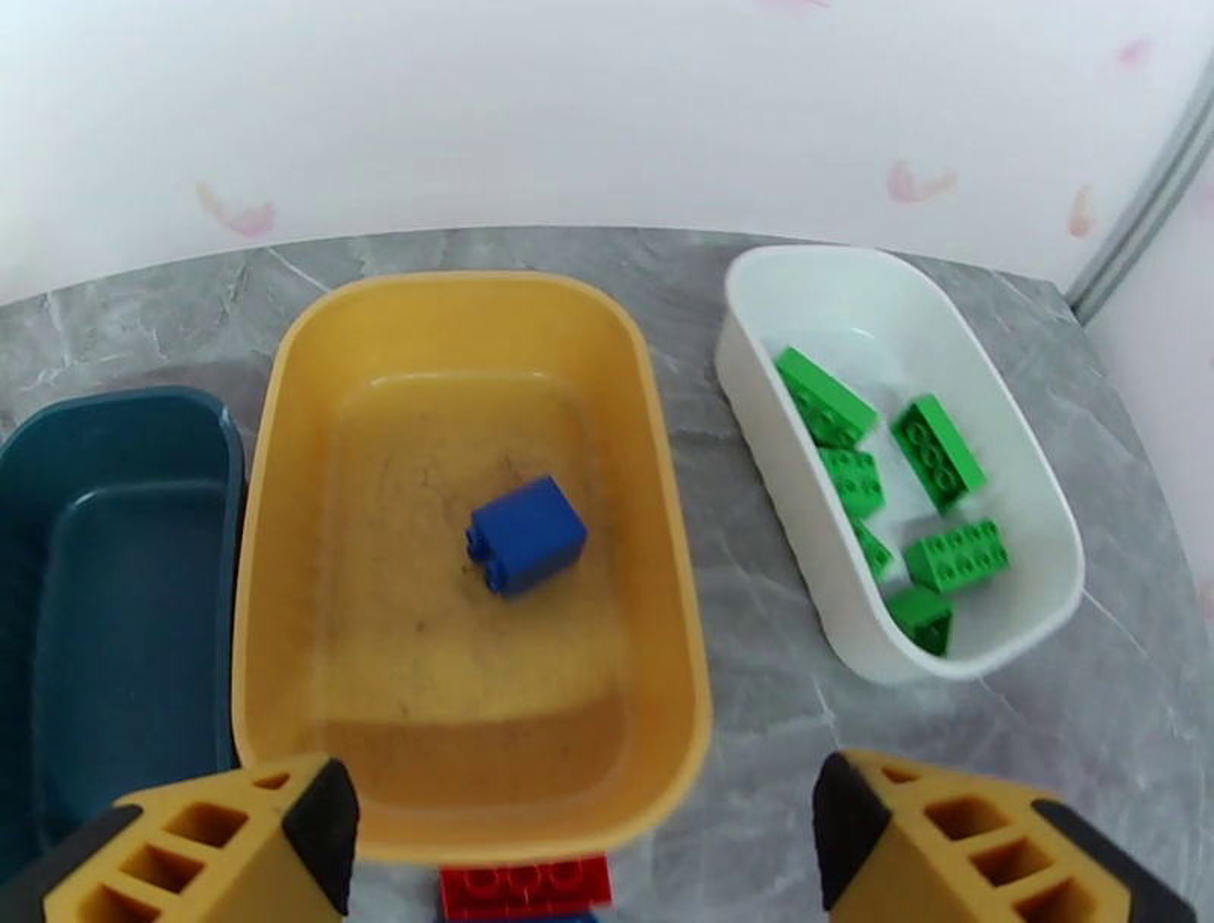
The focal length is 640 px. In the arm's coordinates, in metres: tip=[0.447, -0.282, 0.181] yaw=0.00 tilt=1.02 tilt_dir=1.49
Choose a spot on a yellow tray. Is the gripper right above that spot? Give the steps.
Yellow tray: at (524, 729)
Going straight down, the gripper lands at: (534, 806)
Error right in the picture ≈ -0.005 m
Error up in the picture ≈ 0.033 m
Picture right, in the arm's axes = (cos(yaw), sin(yaw)) = (cos(0.00), sin(0.00)) = (1.000, 0.000)
Picture up, in the arm's axes = (-sin(yaw), cos(yaw)) = (0.000, 1.000)
Move = error right × picture right + error up × picture up = -0.005 × (1.000, 0.000) + 0.033 × (0.000, 1.000) = (-0.005, 0.033) m
Goal = tip + move = (0.447, -0.282) + (-0.005, 0.033) = (0.442, -0.249) m
Length of the move = √((-0.005)² + 0.033²) = 0.033 m
Lined up (within 0.02 m)? 0.033 ≥ 0.02, so no
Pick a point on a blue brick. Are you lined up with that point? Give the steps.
Blue brick: at (528, 533)
Going straight down, the gripper lands at: (534, 806)
Error right in the picture ≈ -0.007 m
Error up in the picture ≈ 0.108 m
Picture right, in the arm's axes = (cos(yaw), sin(yaw)) = (cos(0.00), sin(0.00)) = (1.000, 0.000)
Picture up, in the arm's axes = (-sin(yaw), cos(yaw)) = (0.000, 1.000)
Move = error right × picture right + error up × picture up = -0.007 × (1.000, 0.000) + 0.108 × (0.000, 1.000) = (-0.007, 0.108) m
Goal = tip + move = (0.447, -0.282) + (-0.007, 0.108) = (0.440, -0.174) m
Length of the move = √((-0.007)² + 0.108²) = 0.108 m
Lined up (within 0.02 m)? 0.108 ≥ 0.02, so no
